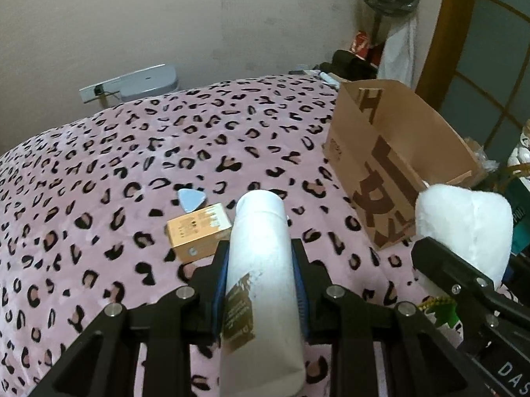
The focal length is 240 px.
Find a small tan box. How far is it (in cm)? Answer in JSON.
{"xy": [195, 233], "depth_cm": 28.9}
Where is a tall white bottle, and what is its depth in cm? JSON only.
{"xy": [263, 368], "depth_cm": 6.1}
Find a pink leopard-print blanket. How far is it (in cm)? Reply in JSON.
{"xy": [60, 233], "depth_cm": 30.2}
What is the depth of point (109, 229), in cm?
32.0
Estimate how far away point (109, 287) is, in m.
0.263
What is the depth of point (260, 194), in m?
0.127
